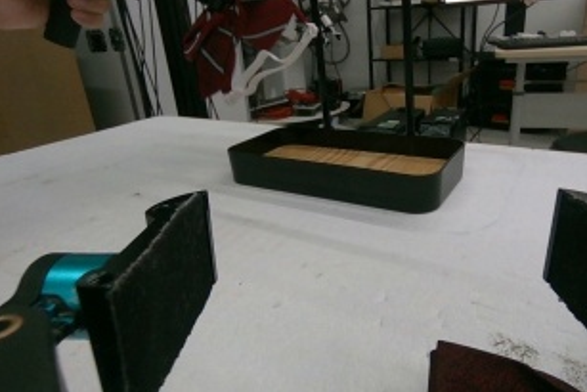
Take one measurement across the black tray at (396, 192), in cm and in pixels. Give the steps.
Actual size ≈ 19.7 cm
Edge pixels: (229, 159), (460, 177)
Size in the image = sqrt((460 - 229)^2 + (177 - 159)^2) = 232 px
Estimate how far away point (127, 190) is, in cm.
38.6
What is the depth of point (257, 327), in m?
0.20
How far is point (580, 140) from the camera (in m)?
1.13
